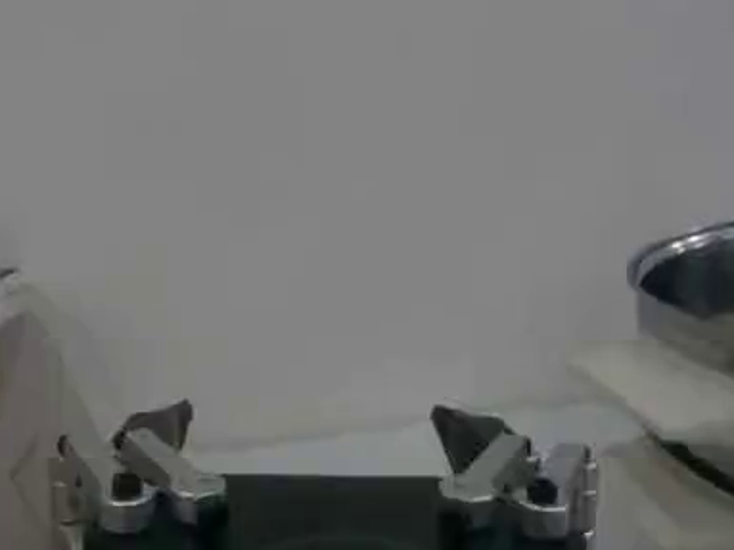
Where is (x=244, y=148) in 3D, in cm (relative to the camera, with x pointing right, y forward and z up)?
(-12.3, 62.0, 12.7)

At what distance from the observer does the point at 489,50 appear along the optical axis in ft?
2.014

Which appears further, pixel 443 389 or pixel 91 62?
pixel 443 389

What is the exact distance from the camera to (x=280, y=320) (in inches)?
26.07

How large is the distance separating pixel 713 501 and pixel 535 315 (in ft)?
1.207

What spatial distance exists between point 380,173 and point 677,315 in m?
0.368

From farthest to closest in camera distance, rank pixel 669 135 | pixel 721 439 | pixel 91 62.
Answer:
pixel 669 135 > pixel 91 62 > pixel 721 439

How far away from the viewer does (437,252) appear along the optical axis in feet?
2.150

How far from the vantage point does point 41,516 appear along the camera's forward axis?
688 mm

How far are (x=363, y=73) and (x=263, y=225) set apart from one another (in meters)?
0.178

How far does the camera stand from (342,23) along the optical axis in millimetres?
599

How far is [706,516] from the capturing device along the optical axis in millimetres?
309

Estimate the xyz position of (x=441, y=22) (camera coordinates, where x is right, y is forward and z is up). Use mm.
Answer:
(69, 605, 239)

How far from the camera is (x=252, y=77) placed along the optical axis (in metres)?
0.605

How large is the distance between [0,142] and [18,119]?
3.1 cm

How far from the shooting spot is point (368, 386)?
2.242 ft

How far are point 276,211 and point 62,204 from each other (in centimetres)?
22.4

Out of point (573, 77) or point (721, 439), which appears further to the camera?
point (573, 77)

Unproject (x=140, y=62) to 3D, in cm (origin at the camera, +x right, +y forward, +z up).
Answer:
(-22.3, 59.4, 21.0)

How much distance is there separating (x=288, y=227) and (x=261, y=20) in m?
0.203

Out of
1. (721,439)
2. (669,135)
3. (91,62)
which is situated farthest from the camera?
(669,135)

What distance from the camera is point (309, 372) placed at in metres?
0.677

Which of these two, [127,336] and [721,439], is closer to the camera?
[721,439]
